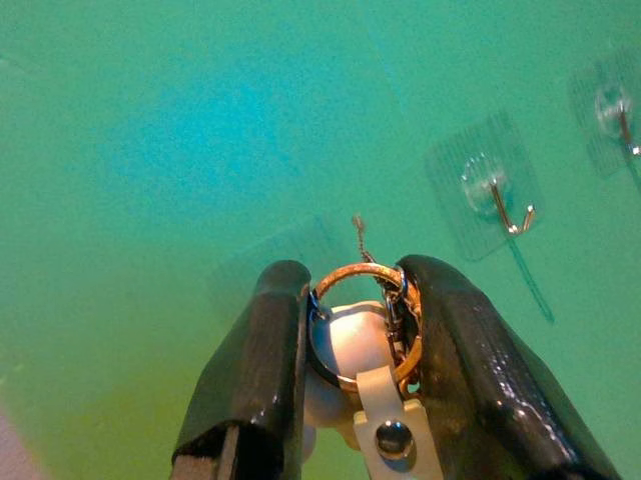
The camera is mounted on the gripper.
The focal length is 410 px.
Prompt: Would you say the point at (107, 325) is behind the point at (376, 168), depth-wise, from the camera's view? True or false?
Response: false

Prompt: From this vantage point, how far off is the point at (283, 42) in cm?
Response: 17.3

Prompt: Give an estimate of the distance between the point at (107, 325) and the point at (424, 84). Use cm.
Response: 17.1

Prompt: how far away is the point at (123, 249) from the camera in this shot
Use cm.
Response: 15.7

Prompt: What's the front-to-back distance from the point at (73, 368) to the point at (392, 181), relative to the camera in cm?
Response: 3.5

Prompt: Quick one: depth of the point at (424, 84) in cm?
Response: 19.1

